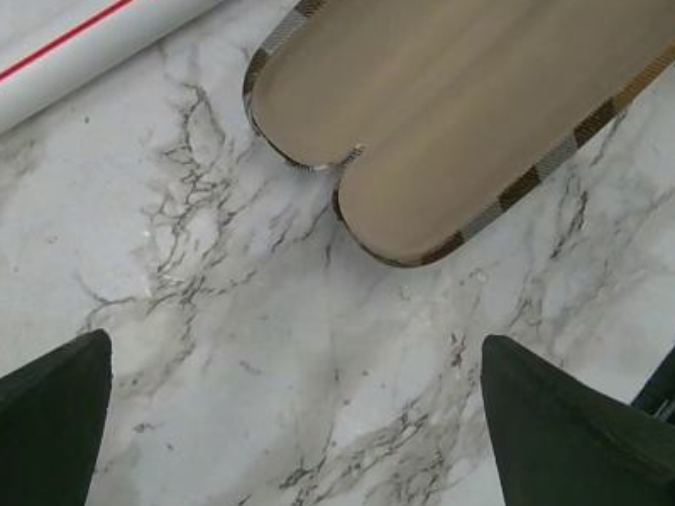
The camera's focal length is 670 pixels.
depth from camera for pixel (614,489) roughly 0.081 metres
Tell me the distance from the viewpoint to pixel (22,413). roughly 0.103 metres
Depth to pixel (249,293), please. roughly 0.274 metres
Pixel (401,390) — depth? roughly 0.281 metres
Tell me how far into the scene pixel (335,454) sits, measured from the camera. roughly 0.283 metres
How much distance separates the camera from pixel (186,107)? roughly 0.264 metres
